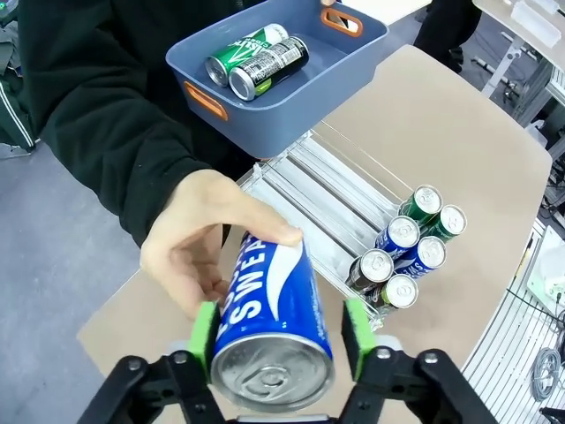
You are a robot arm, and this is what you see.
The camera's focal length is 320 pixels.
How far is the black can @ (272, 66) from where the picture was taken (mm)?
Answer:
around 397mm
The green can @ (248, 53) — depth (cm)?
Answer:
around 40.7cm
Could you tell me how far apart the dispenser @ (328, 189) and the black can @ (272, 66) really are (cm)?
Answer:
around 30.6cm
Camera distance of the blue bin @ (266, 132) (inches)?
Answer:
around 13.4in
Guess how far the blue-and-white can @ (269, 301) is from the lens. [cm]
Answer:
around 12.8cm
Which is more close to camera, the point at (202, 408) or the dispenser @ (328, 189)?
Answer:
the point at (202, 408)
